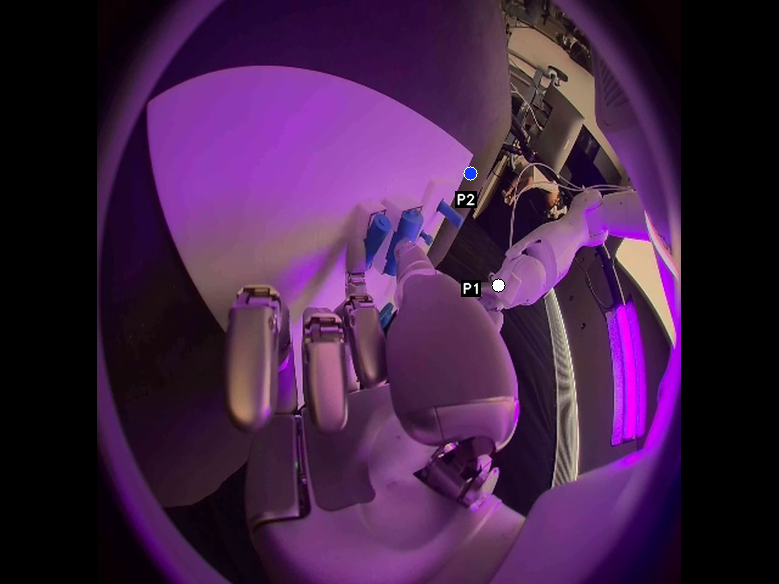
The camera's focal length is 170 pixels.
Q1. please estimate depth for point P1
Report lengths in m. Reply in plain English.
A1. Point P1 is at a depth of 0.284 meters.

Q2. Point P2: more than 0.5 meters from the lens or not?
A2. No

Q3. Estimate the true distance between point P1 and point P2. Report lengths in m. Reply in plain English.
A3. Between point P1 and point P2, the distance is 0.205 meters.

